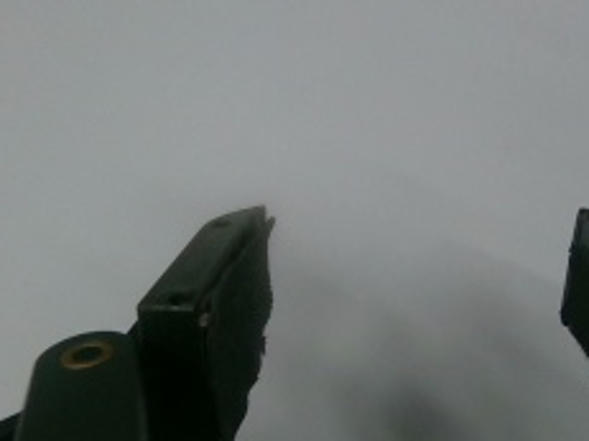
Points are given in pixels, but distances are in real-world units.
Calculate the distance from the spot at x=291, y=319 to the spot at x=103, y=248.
roughly 5.8 centimetres

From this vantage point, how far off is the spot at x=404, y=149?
17.6 centimetres.

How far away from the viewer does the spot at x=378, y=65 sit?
Around 20.0 centimetres.

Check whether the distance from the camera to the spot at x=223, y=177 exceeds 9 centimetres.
Yes.

